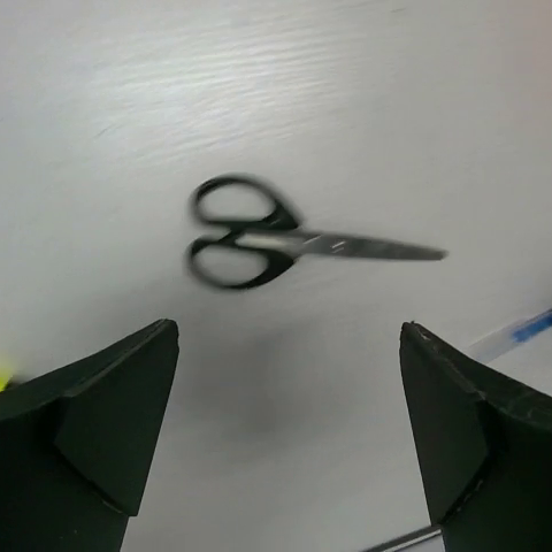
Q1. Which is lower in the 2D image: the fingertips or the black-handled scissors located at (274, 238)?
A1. the fingertips

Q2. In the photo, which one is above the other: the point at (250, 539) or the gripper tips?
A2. the gripper tips

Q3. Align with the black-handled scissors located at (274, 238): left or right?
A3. left

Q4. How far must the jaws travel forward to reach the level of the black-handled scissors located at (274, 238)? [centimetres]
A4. 10

